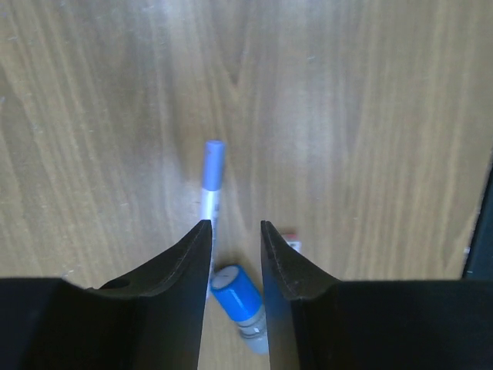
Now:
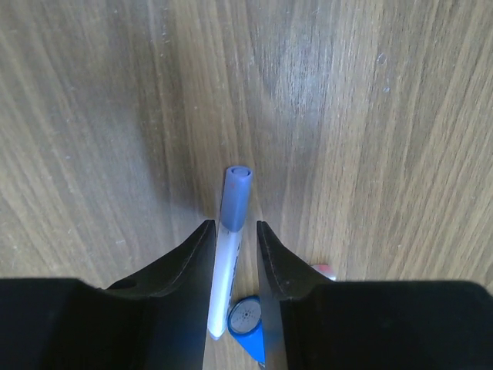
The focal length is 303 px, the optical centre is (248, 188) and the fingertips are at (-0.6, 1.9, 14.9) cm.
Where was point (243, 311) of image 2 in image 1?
[223, 274]
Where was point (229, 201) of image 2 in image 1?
[208, 165]
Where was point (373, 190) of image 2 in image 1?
[323, 164]
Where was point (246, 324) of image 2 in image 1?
[223, 281]
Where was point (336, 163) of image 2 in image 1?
[289, 139]
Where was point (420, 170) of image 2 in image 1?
[359, 148]
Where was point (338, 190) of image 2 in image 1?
[295, 164]
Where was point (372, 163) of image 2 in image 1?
[318, 141]
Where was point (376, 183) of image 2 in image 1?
[324, 157]
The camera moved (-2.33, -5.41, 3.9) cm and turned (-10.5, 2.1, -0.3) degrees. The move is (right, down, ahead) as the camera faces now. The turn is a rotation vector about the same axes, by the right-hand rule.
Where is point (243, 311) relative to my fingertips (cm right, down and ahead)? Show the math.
Same point in image 1: (223, 274)
Lens distortion: small
Corrected for the turn = (223, 274) rotated by (10.5, -2.1, 0.3) degrees = (212, 216)
Shift in y = 216 - 311 = -95 px
Pixels from centre = 216 - 188 = 28 px
Depth = (focal length * move down - pixels from centre * move ahead) / shift = (303 * (-5.41) - 28 * 3.9) / (-95) = (-1639.23 - 109.2) / (-95) = -1748.43 / (-95) = 18.4 cm
Right of the camera = (x - centre x) * depth / focal length = (243 - 248) * 18.4 / 303 = -0.3 cm
Down from the camera = (y - centre y) * depth / focal length = (311 - 188) * 18.4 / 303 = 7.5 cm
Offset = (right, down, depth) - fingertips = (-0.3, 7.5, 18.4) - (-0.6, 1.9, 14.9) = (0.3, 5.6, 3.5) cm
Between the fingers? no
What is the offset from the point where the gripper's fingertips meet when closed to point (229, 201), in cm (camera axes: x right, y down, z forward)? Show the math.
Same point in image 1: (208, 165)
Lens distortion: small
Corrected for the turn = (208, 165) rotated by (10.5, -2.1, 0.3) degrees = (195, 107)
Shift in y = 107 - 201 = -94 px
Pixels from centre = 107 - 188 = -81 px
Depth = (focal length * move down - pixels from centre * move ahead) / shift = (303 * (-5.41) - (-81) * 3.9) / (-94) = (-1639.23 - (-315.9)) / (-94) = -1323.33 / (-94) = 14.1 cm
Right of the camera = (x - centre x) * depth / focal length = (229 - 248) * 14.1 / 303 = -0.9 cm
Down from the camera = (y - centre y) * depth / focal length = (201 - 188) * 14.1 / 303 = 0.6 cm
Offset = (right, down, depth) - fingertips = (-0.9, 0.6, 14.1) - (-0.6, 1.9, 14.9) = (-0.3, -1.3, -0.8) cm
Between the fingers? maybe
